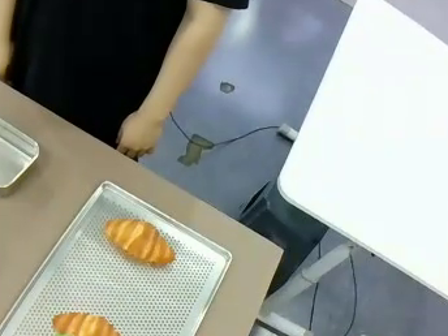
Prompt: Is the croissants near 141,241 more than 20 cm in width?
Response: No

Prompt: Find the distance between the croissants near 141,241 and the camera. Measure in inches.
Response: 34.1

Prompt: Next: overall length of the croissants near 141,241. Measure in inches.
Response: 5.1

